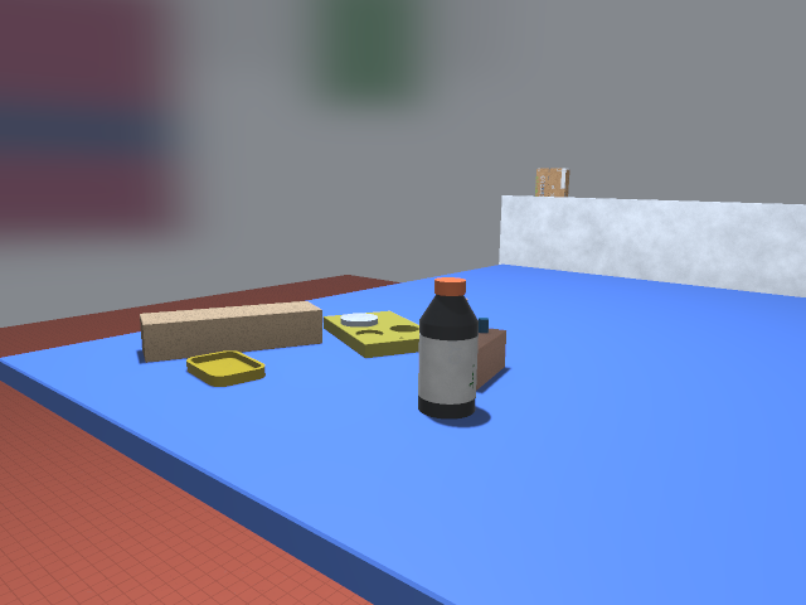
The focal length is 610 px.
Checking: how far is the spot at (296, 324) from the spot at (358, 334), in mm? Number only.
85

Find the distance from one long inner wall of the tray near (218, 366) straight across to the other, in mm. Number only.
56

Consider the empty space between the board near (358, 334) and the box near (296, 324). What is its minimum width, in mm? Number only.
28

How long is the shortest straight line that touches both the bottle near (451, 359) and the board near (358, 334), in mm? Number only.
162

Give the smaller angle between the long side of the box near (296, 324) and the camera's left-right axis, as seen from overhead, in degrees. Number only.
26

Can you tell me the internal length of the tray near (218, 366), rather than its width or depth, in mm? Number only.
82

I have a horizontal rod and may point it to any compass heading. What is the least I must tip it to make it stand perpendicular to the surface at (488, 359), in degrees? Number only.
0

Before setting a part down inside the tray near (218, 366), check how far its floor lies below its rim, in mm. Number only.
8

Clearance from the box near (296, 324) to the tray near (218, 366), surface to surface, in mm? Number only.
29

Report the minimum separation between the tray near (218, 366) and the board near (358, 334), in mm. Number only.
131

